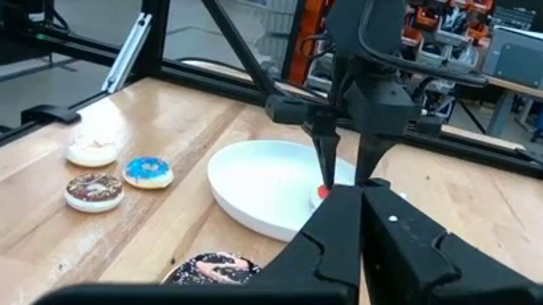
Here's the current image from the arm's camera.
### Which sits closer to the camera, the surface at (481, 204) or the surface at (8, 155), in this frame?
the surface at (8, 155)

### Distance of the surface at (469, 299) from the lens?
about 0.047 m

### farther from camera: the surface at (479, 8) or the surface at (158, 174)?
the surface at (479, 8)

